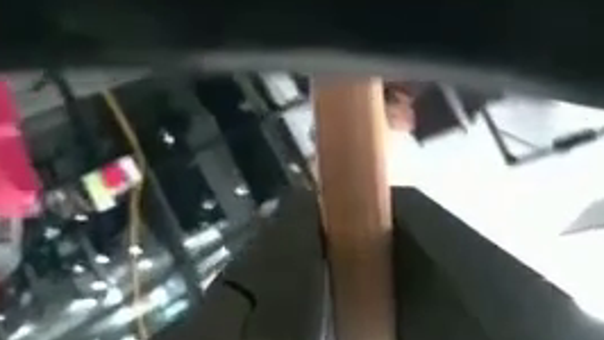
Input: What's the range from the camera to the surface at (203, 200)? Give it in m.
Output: 5.366 meters
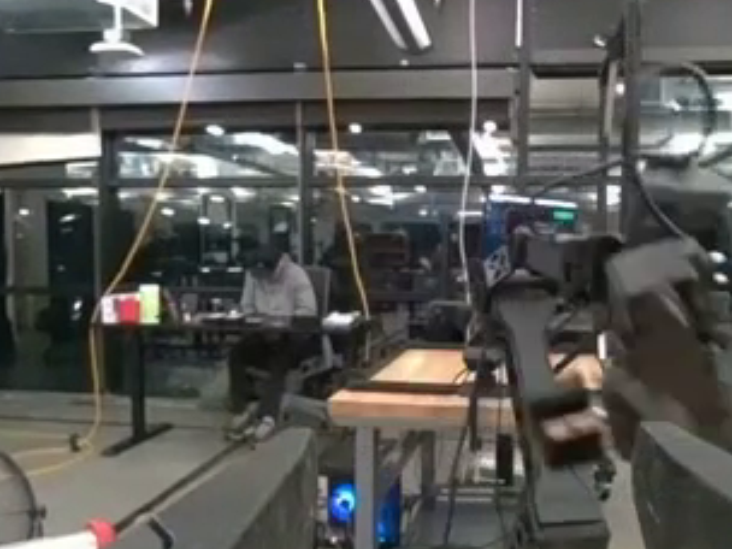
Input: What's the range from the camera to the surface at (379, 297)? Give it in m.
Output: 4.832 meters
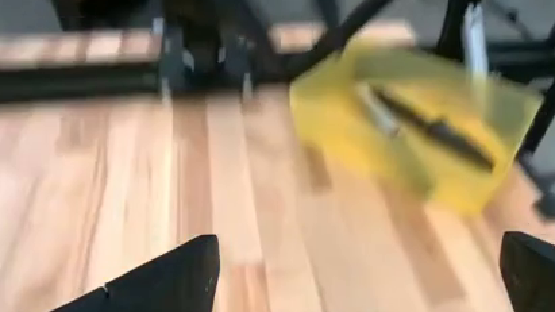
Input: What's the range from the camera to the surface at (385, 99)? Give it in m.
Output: 0.605 meters
